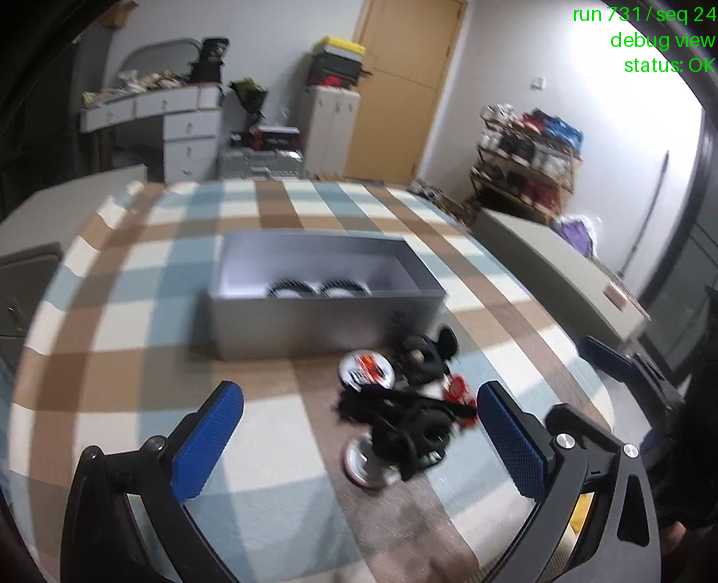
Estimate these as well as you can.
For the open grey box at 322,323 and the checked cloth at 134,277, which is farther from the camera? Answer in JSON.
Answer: {"answer": "checked cloth"}
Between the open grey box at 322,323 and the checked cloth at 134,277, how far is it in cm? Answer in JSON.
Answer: {"answer_cm": 23.6}
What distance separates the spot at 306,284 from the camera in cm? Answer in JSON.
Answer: {"answer_cm": 27.8}
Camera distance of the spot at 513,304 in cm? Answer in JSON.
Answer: {"answer_cm": 36.2}
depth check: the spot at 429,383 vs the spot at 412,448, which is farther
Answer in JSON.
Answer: {"answer": "spot at 429,383"}
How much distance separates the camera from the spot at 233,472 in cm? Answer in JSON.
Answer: {"answer_cm": 13.6}
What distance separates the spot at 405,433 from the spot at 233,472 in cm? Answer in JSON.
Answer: {"answer_cm": 11.0}
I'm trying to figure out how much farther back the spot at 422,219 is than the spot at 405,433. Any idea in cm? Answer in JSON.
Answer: {"answer_cm": 39.0}
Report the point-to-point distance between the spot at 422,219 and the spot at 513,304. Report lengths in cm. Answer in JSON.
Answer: {"answer_cm": 26.7}
